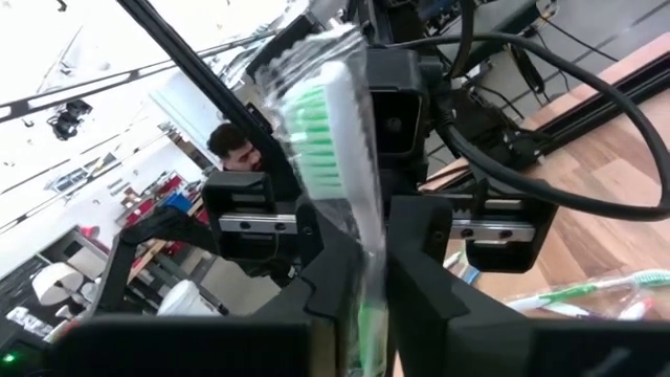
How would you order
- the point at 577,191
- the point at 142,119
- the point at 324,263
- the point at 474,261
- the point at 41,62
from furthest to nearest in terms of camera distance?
the point at 142,119 > the point at 41,62 > the point at 577,191 > the point at 474,261 > the point at 324,263

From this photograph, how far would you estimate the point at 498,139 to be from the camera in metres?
0.650

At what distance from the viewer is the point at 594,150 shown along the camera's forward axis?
563 millimetres

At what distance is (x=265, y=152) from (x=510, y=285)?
510 millimetres

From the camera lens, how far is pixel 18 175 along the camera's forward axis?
4.089 m

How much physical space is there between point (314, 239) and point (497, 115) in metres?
0.568

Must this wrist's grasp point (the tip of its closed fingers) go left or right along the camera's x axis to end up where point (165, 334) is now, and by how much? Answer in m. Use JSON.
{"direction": "left", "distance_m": 0.028}

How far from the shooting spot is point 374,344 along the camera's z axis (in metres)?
0.112

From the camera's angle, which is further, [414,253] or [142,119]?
[142,119]

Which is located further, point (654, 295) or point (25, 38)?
point (25, 38)

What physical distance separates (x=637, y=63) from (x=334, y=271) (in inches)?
33.23

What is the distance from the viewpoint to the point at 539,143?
0.645 metres

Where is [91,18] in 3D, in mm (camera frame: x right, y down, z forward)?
(-2457, -1734, 3402)

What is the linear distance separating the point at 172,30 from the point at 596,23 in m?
3.438

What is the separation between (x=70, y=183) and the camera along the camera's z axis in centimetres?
441.1

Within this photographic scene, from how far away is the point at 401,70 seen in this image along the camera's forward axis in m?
0.159

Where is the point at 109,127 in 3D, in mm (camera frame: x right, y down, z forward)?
(-3057, -852, 4573)

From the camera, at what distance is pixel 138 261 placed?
3.142 meters

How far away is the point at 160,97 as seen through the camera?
13.522 feet

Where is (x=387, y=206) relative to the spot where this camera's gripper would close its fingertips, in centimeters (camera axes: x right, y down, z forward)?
(1.6, -1.0, 6.4)

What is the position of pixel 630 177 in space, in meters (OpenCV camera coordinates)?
(0.419, -0.018, 0.478)

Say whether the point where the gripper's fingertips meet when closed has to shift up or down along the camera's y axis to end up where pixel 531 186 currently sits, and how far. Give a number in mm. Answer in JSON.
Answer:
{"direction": "up", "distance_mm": 20}

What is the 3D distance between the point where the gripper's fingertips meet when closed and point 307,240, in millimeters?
70

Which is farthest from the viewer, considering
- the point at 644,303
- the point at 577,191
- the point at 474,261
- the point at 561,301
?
the point at 577,191

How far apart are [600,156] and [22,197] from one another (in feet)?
18.139

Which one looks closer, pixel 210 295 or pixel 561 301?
pixel 561 301
